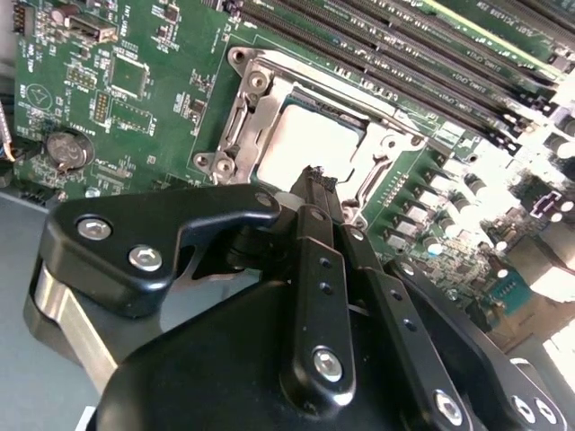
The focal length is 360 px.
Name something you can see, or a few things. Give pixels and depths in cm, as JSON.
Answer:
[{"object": "cpu", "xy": [311, 144], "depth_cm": 17.1}]

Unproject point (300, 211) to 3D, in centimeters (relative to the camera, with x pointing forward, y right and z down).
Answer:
(12.3, 0.5, -0.1)

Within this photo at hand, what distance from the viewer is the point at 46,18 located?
0.155m

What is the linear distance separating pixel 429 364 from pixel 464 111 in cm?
13.2

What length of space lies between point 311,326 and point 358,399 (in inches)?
0.65

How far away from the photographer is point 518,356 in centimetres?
20.8

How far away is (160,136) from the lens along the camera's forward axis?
18.2 cm

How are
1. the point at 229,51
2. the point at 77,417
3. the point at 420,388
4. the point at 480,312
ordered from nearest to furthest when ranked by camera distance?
the point at 420,388 → the point at 77,417 → the point at 229,51 → the point at 480,312

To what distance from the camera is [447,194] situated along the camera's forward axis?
0.627 ft

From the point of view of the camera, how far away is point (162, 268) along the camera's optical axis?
72 mm

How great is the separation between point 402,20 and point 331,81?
3.7 cm

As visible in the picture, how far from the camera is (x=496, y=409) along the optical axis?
0.080 metres

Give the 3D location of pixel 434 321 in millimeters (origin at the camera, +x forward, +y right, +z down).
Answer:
(102, 43, 31)

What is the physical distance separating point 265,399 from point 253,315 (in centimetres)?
1.9

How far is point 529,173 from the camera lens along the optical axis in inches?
7.22

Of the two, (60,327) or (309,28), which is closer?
(60,327)

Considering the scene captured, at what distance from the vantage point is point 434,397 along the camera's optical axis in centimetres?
6.6

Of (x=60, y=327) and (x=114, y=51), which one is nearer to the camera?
(x=60, y=327)
